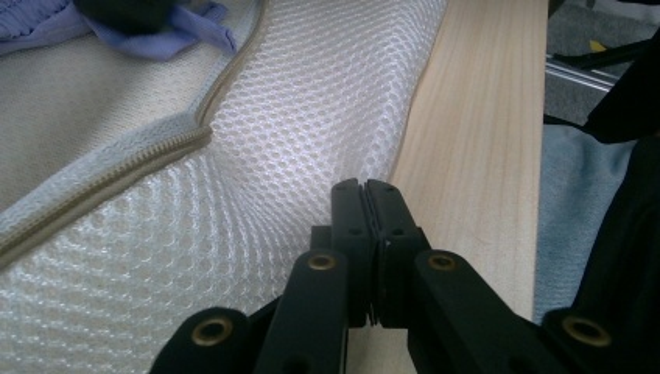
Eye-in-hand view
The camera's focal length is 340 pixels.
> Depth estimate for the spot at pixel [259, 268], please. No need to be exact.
~9 cm
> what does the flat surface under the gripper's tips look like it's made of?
light wood or wood laminate
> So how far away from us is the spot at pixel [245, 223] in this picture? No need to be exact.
~9 cm
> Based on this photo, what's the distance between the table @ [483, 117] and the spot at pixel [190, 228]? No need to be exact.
~12 cm
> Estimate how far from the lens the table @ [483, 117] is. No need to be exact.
~14 cm
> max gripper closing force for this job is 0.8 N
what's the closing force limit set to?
0.8 N
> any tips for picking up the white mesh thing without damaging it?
pinch a loose fold gently and lift slowly so the mesh doesn't snag or tear.
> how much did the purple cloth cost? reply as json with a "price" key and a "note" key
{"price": null, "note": "can't tell the price from a photo"}
